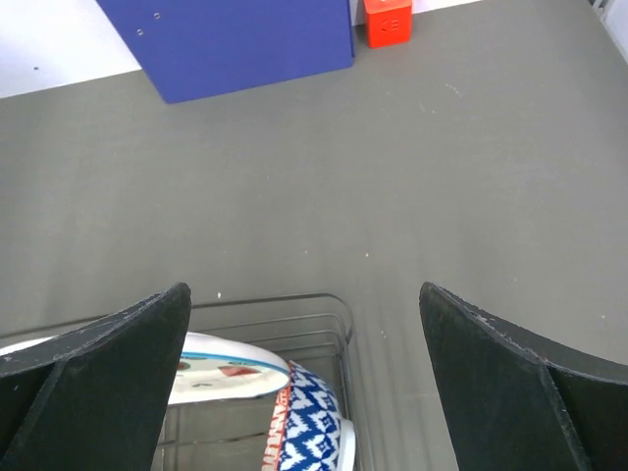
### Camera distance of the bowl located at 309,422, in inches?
9.5

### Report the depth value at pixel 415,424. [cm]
34.1

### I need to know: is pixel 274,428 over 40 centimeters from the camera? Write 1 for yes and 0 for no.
0

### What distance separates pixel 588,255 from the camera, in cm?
37.7

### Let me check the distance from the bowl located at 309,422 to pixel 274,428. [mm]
107

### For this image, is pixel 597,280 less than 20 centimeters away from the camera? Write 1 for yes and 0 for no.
0

